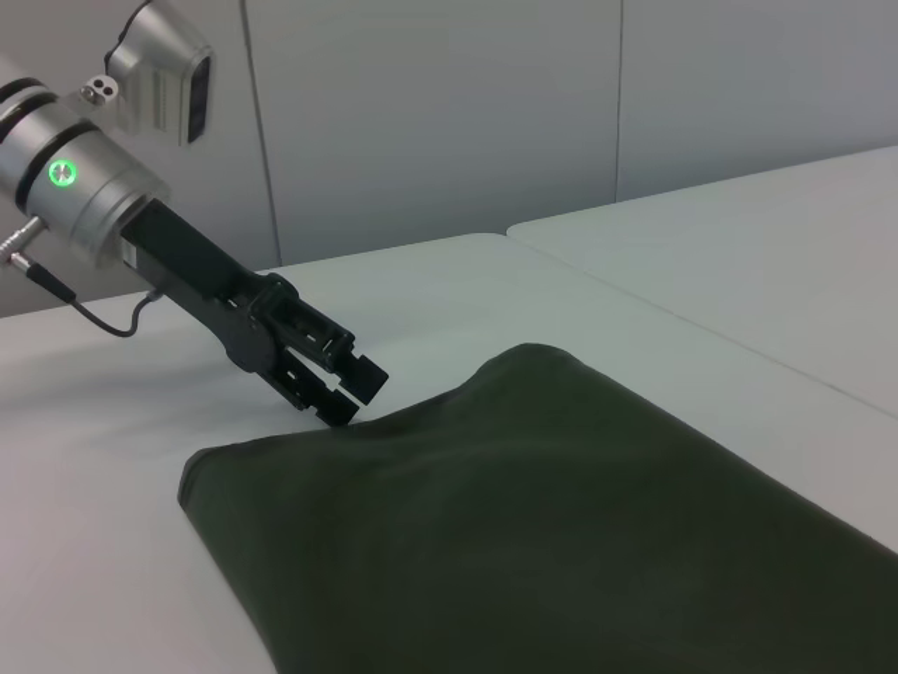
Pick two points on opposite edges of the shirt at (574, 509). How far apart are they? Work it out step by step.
Actual size ~ 30.6 cm
Opposite edges: (183, 509), (821, 509)
Apparent size = 821 - 183 = 638 px
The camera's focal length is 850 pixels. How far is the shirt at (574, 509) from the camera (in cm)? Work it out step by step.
Distance from the camera = focal length * actual size / apparent size = 850 * 30.6 / 638 = 40.8 cm
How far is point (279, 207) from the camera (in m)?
0.878
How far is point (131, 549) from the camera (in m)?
0.408
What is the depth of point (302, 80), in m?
0.847
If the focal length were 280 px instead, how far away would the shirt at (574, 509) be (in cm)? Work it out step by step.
Distance from the camera = focal length * actual size / apparent size = 280 * 30.6 / 638 = 13.4 cm
